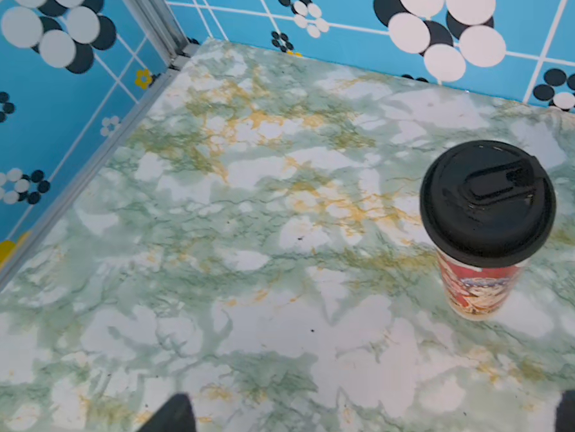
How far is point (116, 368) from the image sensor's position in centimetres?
49.1

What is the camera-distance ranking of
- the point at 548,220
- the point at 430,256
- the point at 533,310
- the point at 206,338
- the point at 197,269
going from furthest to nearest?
1. the point at 197,269
2. the point at 206,338
3. the point at 430,256
4. the point at 533,310
5. the point at 548,220

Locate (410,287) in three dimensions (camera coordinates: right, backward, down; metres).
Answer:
(0.129, -0.432, 0.067)

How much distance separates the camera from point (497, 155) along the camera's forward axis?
0.268 m

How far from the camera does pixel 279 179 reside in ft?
1.778

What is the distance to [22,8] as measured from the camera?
0.569m

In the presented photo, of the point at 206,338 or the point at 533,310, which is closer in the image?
the point at 533,310

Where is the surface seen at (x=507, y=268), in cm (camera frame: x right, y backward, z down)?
(14.7, -27.0, 3.2)

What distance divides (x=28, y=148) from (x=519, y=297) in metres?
0.629

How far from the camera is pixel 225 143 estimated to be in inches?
23.41

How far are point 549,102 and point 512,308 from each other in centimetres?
24.6

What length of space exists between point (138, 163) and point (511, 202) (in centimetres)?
50.0

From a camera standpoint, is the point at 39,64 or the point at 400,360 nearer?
the point at 400,360

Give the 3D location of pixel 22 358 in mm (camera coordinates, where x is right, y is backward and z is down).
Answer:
(-271, -530, 135)

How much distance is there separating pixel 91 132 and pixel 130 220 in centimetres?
20.0

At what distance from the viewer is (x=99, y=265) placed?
1.830 feet

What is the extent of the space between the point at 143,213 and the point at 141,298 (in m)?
0.106

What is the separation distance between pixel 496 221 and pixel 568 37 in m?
0.275

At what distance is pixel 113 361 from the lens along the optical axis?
497mm

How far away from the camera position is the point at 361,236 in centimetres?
47.5

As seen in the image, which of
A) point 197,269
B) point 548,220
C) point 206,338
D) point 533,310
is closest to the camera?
point 548,220

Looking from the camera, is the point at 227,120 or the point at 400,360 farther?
the point at 227,120

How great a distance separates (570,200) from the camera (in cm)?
41.9
